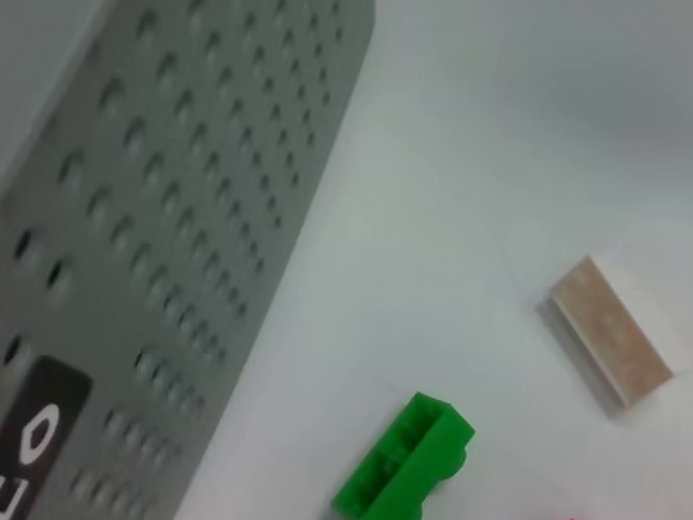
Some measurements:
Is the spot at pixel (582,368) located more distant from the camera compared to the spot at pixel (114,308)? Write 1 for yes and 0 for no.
1
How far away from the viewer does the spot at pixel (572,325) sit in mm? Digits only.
239
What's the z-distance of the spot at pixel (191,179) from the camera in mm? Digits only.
159
